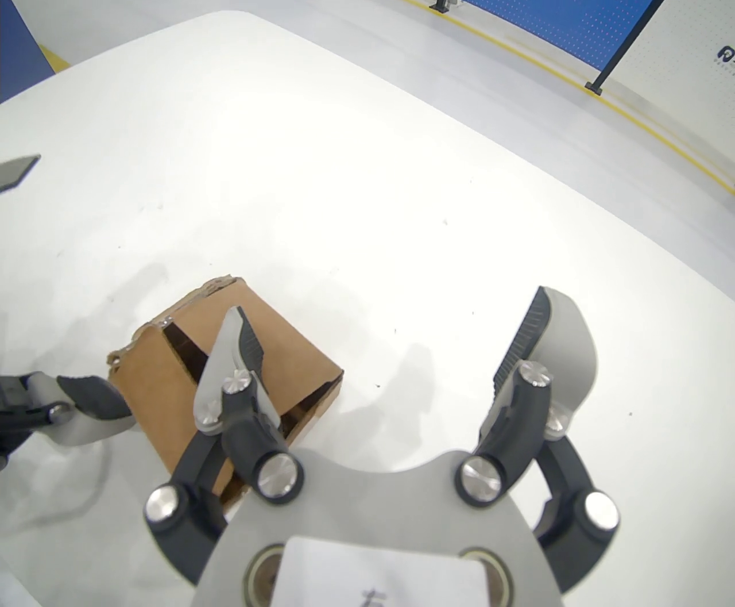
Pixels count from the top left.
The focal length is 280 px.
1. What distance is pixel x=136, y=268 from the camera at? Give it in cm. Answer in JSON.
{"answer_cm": 21.4}
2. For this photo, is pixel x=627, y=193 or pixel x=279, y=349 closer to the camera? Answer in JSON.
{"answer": "pixel x=279, y=349"}
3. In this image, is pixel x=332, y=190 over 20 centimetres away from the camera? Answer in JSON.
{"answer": true}
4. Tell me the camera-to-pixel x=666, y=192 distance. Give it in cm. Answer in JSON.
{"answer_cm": 174.2}
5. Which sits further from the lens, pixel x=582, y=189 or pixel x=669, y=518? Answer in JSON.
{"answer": "pixel x=582, y=189"}
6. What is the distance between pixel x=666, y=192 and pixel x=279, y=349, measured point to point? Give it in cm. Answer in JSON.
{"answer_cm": 258.8}
